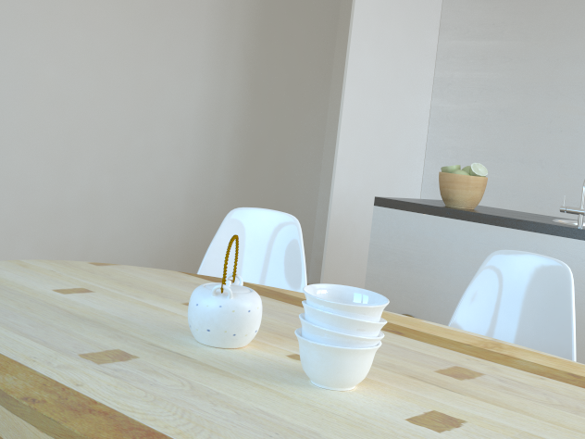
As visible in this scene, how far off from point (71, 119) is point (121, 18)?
73cm

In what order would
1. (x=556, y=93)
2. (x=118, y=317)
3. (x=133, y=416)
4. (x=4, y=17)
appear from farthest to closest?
(x=556, y=93) → (x=4, y=17) → (x=118, y=317) → (x=133, y=416)

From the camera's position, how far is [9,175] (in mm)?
4711

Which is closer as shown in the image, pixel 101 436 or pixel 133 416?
pixel 101 436

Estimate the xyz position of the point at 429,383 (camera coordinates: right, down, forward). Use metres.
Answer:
(0.25, 0.30, 1.54)

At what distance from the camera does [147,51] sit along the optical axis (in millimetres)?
5311

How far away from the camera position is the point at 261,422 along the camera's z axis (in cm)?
122

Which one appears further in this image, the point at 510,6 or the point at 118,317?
the point at 510,6

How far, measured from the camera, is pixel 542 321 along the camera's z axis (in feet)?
7.72

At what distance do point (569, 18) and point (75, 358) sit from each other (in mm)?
4250

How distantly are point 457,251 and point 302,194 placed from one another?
3449 mm

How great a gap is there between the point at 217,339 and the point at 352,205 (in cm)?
343

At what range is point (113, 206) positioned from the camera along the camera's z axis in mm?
5305

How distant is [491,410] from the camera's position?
1.42m

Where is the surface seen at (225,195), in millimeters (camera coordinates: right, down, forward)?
(-496, -176, 6059)

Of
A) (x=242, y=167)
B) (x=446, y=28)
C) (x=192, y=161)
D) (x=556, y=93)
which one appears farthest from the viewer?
(x=242, y=167)

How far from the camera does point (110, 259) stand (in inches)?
211

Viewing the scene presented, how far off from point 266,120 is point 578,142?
2.39 meters

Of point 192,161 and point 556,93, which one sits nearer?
point 556,93

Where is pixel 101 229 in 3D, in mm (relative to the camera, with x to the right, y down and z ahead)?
(-1221, 60, 5262)

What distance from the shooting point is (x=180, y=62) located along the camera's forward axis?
5532 millimetres

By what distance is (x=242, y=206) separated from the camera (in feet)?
20.4

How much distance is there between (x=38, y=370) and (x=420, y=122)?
14.3 feet
